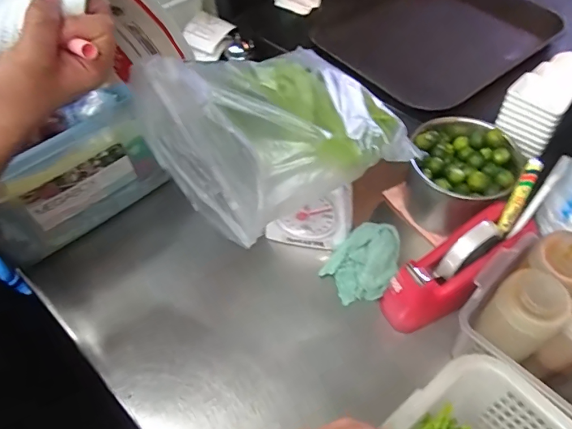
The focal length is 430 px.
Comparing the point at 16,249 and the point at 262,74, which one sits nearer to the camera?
the point at 262,74

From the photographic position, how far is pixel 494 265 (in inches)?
18.36

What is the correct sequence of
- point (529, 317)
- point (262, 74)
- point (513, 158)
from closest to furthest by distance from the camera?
point (529, 317) < point (262, 74) < point (513, 158)

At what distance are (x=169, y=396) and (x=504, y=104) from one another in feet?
1.970

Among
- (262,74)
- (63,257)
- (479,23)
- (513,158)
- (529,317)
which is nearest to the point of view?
(529,317)

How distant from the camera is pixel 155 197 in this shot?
0.731m

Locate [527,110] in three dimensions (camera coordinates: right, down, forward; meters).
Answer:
(0.344, -0.148, 0.593)

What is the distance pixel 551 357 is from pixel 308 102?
37.3 cm

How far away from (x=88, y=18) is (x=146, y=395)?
16.40 inches

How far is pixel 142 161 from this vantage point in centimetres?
66.5

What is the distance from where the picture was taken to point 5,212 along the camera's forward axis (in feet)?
1.820

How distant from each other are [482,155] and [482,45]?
0.363 metres

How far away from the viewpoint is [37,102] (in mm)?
364

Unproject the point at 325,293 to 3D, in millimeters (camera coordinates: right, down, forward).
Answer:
(69, 134, 724)

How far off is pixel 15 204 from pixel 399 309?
0.497m

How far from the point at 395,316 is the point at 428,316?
0.134 feet

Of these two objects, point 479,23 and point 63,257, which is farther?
point 479,23

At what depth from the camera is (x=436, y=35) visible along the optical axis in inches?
34.06

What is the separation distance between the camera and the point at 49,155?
0.537 meters

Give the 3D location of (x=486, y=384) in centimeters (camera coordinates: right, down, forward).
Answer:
(20.3, 17.2, 42.0)

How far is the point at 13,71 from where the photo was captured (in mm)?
355

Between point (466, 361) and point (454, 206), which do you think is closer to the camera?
point (466, 361)

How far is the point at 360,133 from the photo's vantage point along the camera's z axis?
17.87 inches
